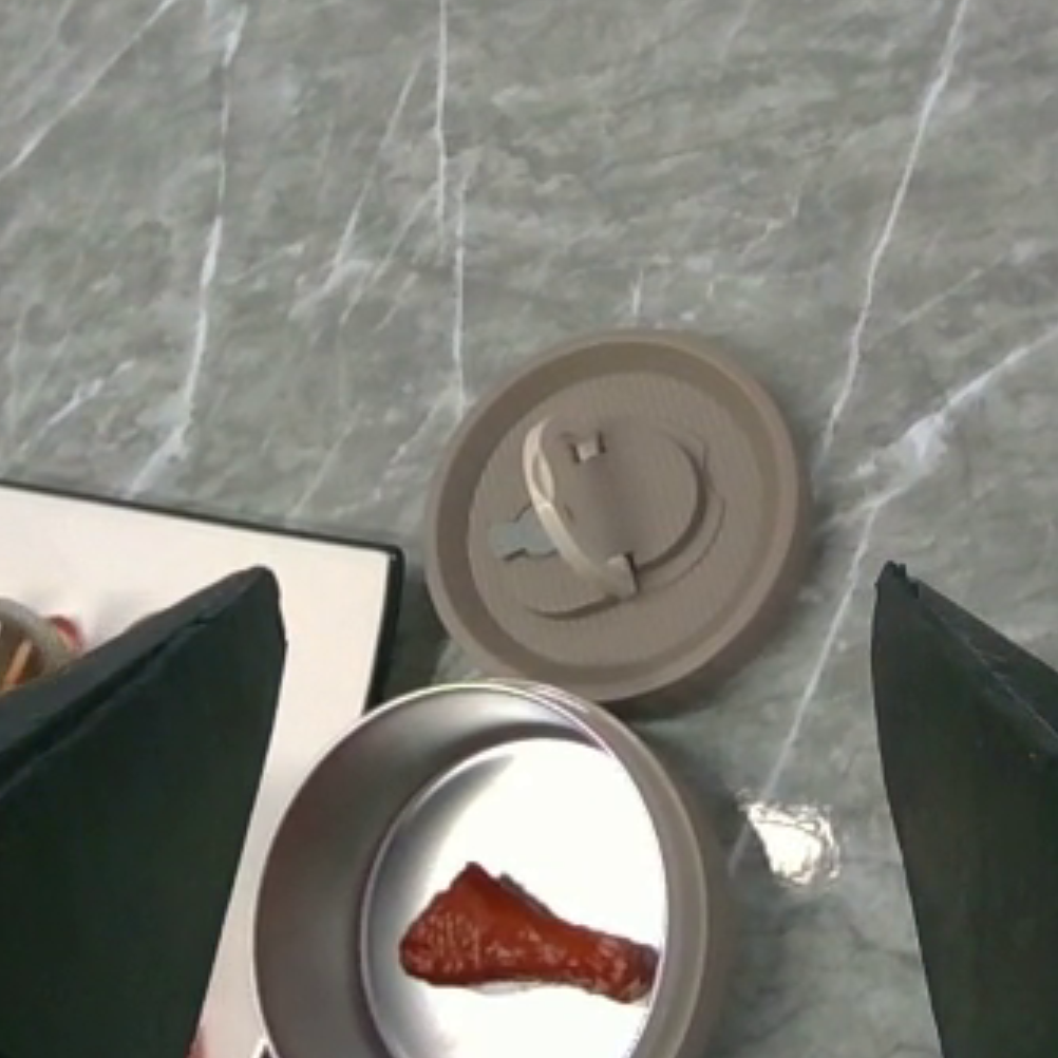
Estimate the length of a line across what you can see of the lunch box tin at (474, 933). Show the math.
Actual size ≈ 11.8 cm
Opposite edges: (262, 898), (722, 975)
Apparent size = √((722 − 262)² + (975 − 898)²) = 466 px
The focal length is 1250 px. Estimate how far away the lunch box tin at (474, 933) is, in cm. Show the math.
Distance = focal length × actual size / apparent size = 1250 × 11.8 / 466 = 31.7 cm
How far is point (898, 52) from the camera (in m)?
0.409
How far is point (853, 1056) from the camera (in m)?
0.299
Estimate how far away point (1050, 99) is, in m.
0.383
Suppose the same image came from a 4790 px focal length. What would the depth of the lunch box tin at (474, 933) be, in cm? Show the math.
Distance = focal length × actual size / apparent size = 4790 × 11.8 / 466 = 121.3 cm
